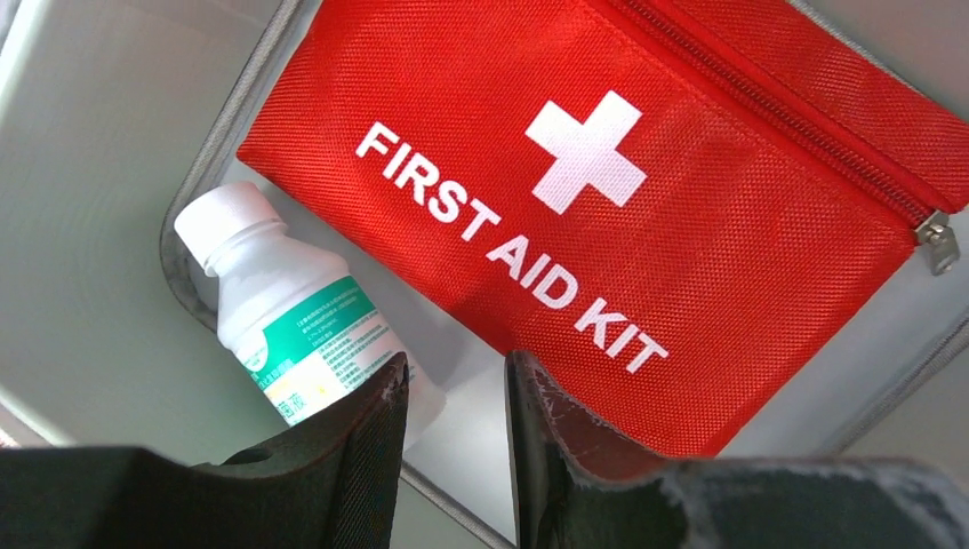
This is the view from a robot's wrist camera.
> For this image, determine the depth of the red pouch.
About 14.1 cm
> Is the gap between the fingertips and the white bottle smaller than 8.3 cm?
Yep
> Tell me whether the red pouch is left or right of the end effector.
Right
